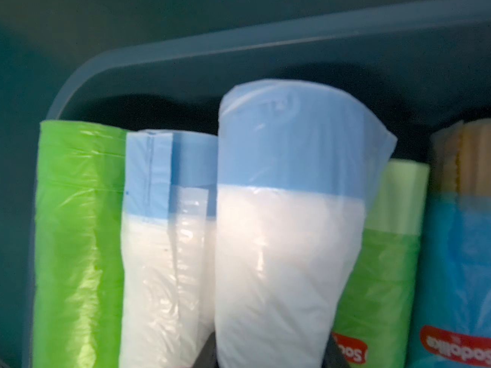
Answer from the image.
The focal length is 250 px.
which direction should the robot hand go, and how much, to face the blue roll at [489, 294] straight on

7.4cm to the right, 2.5cm up

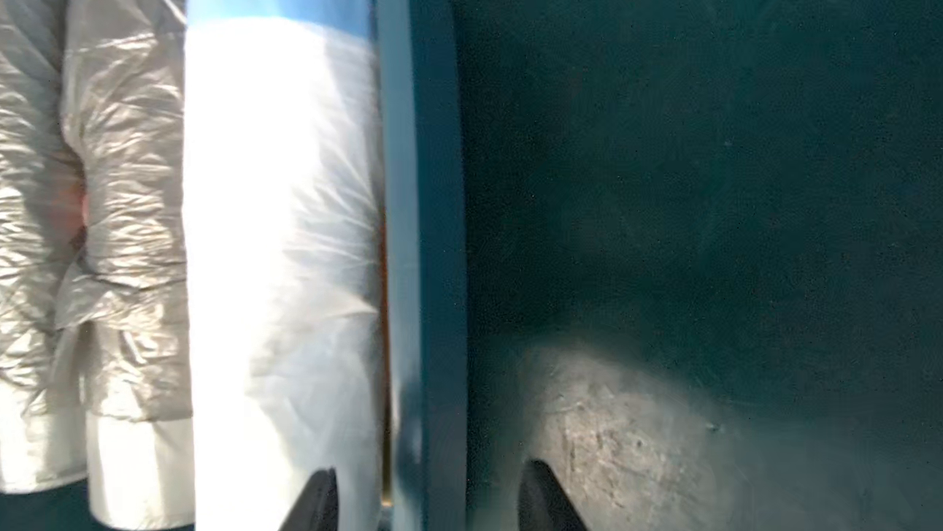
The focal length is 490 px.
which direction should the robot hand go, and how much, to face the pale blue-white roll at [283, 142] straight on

3.1cm to the left, 5.7cm up

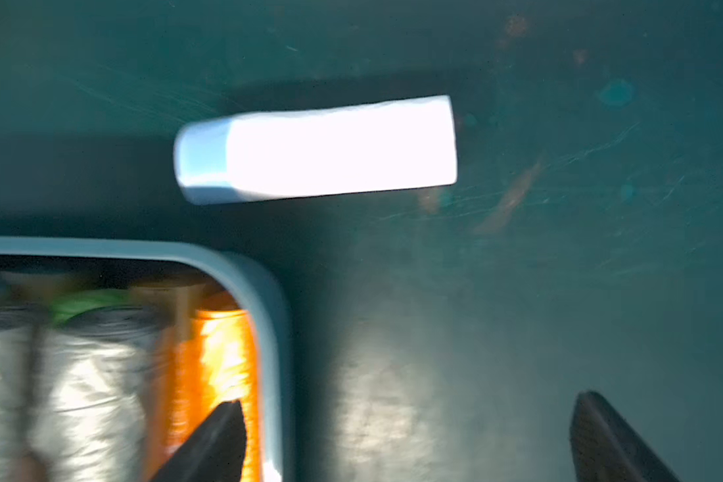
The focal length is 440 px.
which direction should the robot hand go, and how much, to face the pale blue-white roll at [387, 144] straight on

0.6cm to the left, 0.2cm up

